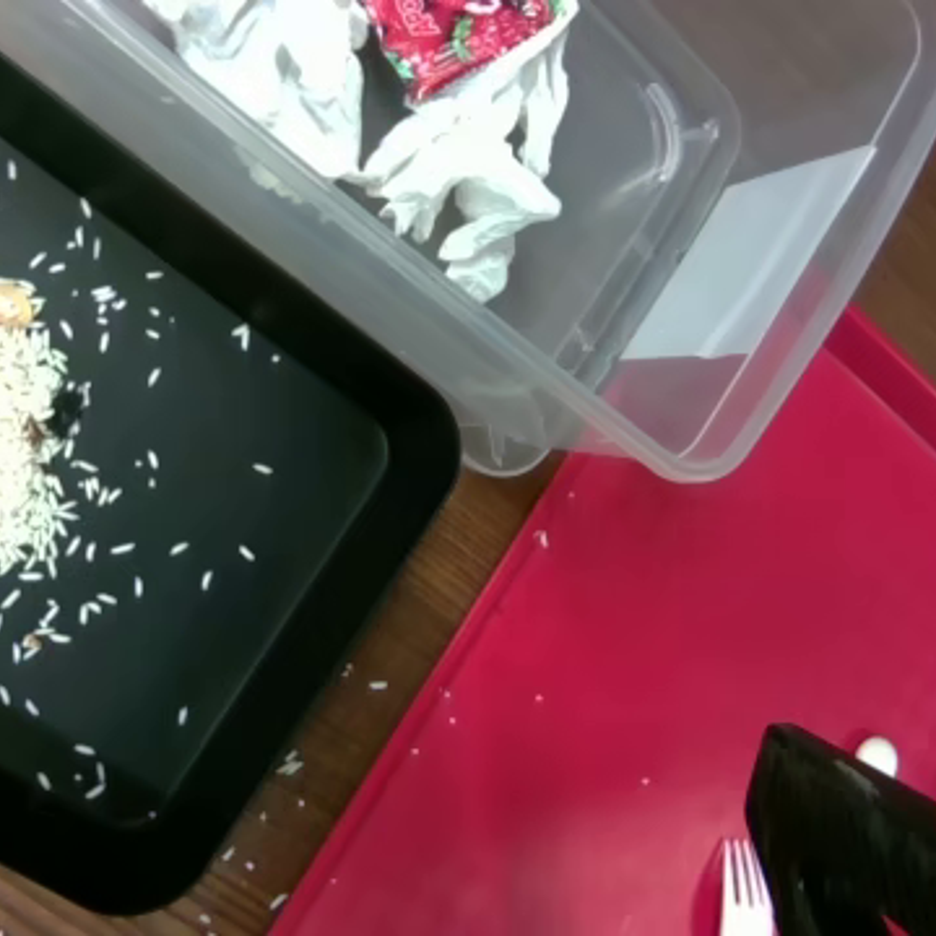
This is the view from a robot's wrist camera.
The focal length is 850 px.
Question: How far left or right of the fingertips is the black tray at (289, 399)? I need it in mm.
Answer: Left 20 mm

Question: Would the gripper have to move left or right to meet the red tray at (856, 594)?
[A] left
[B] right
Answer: B

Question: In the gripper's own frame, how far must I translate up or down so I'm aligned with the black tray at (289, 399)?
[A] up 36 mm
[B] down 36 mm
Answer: B

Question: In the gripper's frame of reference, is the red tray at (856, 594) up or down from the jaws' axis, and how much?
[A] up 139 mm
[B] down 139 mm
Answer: B

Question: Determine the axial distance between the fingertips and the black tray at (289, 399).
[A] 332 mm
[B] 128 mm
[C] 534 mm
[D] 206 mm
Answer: D

